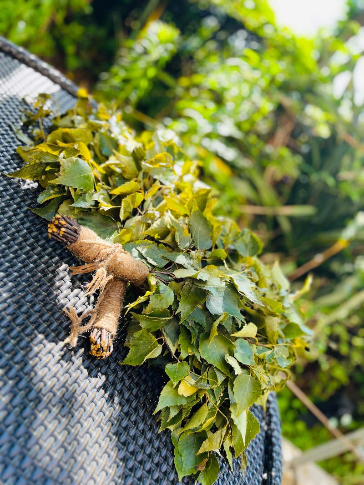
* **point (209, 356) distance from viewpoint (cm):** 54.3
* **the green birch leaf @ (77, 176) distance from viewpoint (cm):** 57.0
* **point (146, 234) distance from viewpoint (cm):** 61.1
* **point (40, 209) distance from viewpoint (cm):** 55.7
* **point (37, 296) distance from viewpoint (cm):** 50.4
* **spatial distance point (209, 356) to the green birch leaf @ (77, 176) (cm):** 28.0
